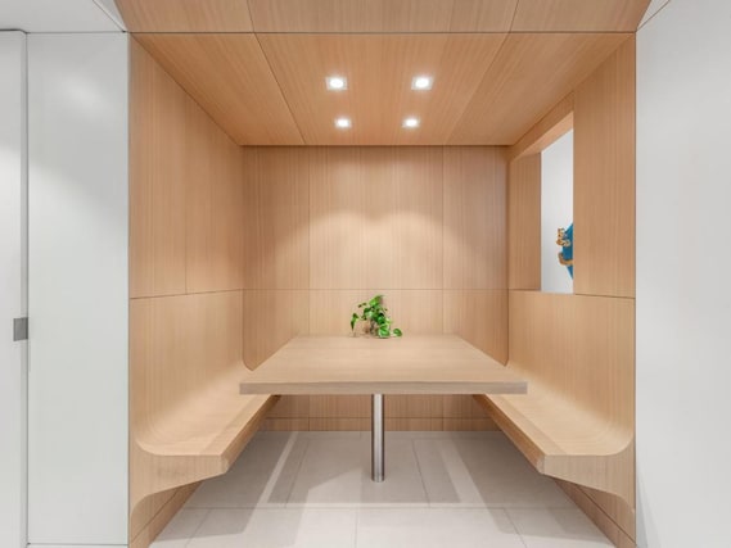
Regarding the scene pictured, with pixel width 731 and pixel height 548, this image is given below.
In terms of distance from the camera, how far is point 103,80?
220 cm

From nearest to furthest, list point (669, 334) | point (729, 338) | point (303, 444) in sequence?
1. point (729, 338)
2. point (669, 334)
3. point (303, 444)

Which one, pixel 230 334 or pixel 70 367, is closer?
pixel 70 367

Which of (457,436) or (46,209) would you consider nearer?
(46,209)

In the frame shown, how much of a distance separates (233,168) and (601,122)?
105 inches

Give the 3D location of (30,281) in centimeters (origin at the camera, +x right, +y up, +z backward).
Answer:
(-155, -4, -220)

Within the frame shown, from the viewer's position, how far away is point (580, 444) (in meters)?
2.28

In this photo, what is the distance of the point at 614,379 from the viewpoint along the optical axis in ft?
7.69

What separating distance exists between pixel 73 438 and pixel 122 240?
0.93 meters

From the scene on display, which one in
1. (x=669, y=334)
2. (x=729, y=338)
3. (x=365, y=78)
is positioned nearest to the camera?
(x=729, y=338)

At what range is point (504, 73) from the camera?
2.60 m

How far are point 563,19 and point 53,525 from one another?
3245 millimetres

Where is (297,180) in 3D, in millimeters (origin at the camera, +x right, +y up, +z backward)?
(-582, 802, -4045)

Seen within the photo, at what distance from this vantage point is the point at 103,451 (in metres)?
2.18

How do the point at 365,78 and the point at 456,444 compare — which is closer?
the point at 365,78

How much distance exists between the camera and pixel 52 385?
218cm

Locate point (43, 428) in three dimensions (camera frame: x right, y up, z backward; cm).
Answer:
(-147, -70, -217)

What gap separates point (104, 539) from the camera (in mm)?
2162

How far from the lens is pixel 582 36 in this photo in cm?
220

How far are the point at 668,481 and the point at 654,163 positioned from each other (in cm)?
135

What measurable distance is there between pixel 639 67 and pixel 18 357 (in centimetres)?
313

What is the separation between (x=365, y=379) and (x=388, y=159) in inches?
92.6

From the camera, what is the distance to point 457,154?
403 cm
